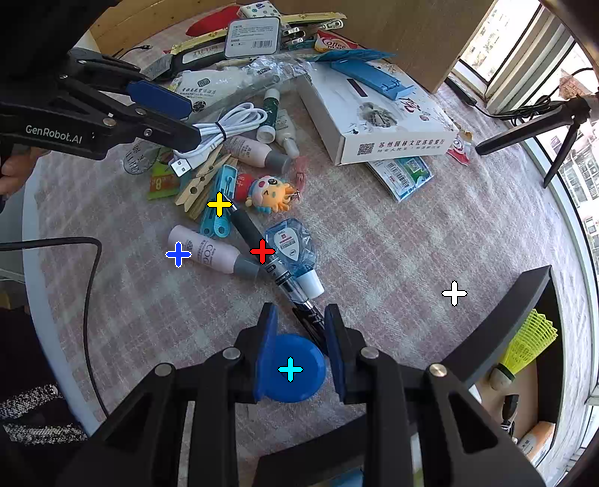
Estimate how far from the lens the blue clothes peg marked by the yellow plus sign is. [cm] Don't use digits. fifteen centimetres
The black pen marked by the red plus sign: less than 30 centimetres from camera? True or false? true
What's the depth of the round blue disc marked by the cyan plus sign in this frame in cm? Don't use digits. thirteen centimetres
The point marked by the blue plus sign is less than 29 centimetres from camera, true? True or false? true
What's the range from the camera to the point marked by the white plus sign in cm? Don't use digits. sixteen centimetres
